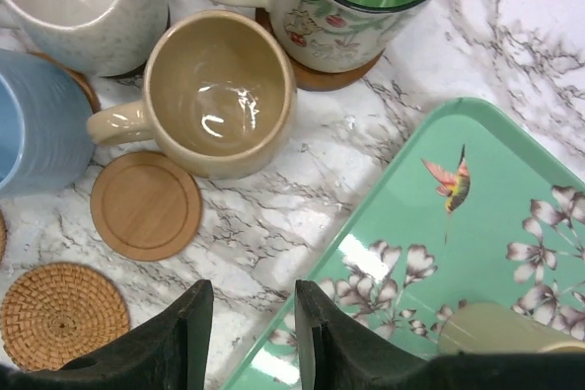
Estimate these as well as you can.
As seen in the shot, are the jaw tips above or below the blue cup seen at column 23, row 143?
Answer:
The jaw tips appear below the blue cup seen at column 23, row 143 in the shot.
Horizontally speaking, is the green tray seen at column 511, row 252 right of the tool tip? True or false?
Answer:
True
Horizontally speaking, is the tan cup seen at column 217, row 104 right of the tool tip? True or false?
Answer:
False
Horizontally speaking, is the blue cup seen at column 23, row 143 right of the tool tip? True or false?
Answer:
False
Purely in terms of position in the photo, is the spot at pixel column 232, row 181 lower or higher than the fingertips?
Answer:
The spot at pixel column 232, row 181 is higher in the photo.
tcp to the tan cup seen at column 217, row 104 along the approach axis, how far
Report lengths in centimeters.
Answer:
Something like 20 cm.
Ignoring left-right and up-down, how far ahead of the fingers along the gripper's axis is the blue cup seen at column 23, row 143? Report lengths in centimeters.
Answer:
That'd be 10 cm.
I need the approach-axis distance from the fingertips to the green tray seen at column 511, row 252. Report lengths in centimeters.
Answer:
Approx. 13 cm.
